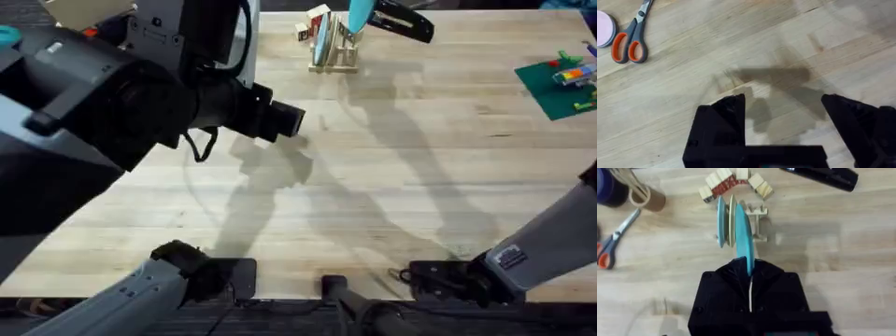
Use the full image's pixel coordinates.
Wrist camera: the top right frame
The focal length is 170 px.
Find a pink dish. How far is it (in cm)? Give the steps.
Pixel: (604, 30)
Opposite edges: (607, 14), (607, 45)
Span in the image = 45 - 14 = 31 px
Actual span ≈ 6.8 cm
Distance = focal length × actual span / span in the image = 170 × 6.8 / 31 = 37.3 cm
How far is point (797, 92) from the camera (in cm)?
35.6
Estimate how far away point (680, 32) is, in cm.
37.6
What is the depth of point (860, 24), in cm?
35.0
